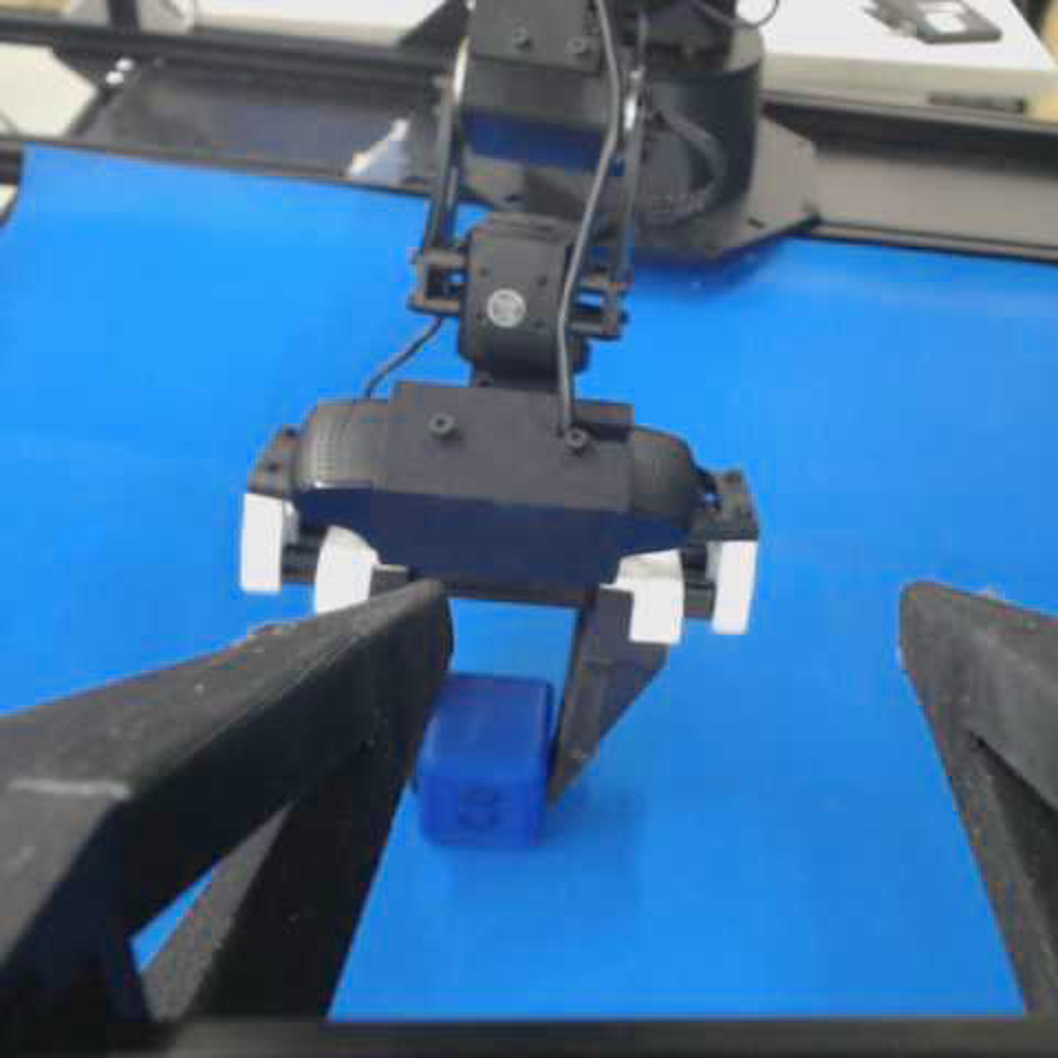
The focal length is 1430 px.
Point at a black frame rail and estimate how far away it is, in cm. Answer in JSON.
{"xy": [992, 133], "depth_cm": 87.6}
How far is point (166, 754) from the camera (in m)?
0.095
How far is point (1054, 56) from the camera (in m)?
2.409
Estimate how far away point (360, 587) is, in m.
0.374
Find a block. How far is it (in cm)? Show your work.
Position in the image: (488, 761)
Edge pixels: (477, 846), (492, 675)
Apparent size = √((492 − 477)² + (846 − 675)²) = 172 px
Real size ≈ 5.5 cm
Distance from the camera = focal length × real size ÷ apparent size = 1430 × 5.5 ÷ 172 = 45.7 cm
